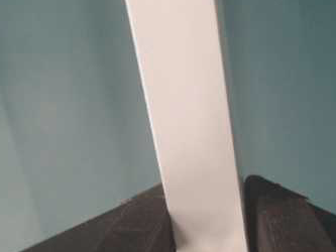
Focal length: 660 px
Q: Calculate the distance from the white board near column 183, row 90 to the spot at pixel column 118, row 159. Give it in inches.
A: roughly 14.2 inches
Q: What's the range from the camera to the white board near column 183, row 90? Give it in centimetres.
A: roughly 12.1 centimetres
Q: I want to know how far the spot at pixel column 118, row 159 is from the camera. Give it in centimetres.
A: roughly 47.8 centimetres
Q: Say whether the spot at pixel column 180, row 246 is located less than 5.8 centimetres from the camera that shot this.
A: nope
